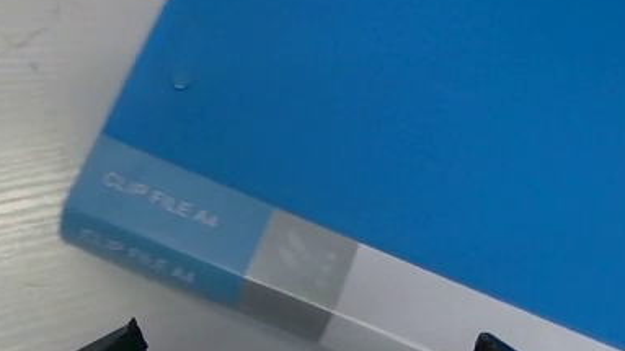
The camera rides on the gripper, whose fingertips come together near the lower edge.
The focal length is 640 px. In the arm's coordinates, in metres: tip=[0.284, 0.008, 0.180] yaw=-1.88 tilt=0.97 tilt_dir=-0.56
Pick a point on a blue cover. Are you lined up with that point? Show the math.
Blue cover: pixel (372, 59)
Going straight down, the gripper lands at: (198, 316)
Offset right in the picture: about 0.068 m
Offset up in the picture: about 0.117 m
Picture right, in the arm's axes = (cos(yaw), sin(yaw)) = (cos(-1.88), sin(-1.88)) = (-0.304, -0.953)
Picture up, in the arm's axes = (-sin(yaw), cos(yaw)) = (0.953, -0.304)
Move = offset right * picture right + offset up * picture up = 0.068 * (-0.304, -0.953) + 0.117 * (0.953, -0.304) = (0.091, -0.100) m
Target = tip + move = (0.284, 0.008) + (0.091, -0.100) = (0.375, -0.092) m
Length of the move = sqrt(0.091^2 + (-0.100)^2) = 0.135 m
Lined up (within 0.02 m)? 0.135 >= 0.02, so no
